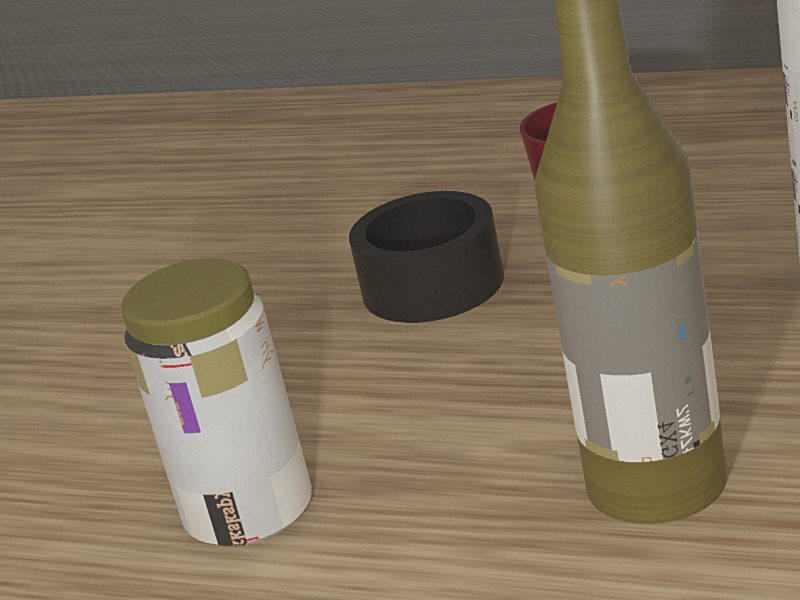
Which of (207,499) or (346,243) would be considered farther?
(346,243)

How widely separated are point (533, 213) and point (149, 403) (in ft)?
1.36

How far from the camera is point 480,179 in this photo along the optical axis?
1.28m

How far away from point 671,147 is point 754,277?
0.985 ft

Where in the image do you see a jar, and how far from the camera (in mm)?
[216,401], 868 mm

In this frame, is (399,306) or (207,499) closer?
(207,499)

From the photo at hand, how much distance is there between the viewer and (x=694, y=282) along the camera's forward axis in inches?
32.08

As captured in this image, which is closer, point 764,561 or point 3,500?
point 764,561

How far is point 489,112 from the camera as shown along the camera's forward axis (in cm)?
138.9

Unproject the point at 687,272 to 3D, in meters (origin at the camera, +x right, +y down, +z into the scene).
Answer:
(0.140, -0.013, 0.807)

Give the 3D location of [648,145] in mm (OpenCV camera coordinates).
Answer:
(117, -73, 778)

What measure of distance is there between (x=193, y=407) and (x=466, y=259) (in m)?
0.28

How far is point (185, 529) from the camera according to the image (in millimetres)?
932

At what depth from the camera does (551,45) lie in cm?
141.6

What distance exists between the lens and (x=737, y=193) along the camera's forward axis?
1.17 metres

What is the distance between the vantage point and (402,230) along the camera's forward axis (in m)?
1.16

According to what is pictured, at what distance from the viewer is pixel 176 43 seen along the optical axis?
5.088 ft

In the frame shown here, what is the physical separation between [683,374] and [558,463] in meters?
0.13
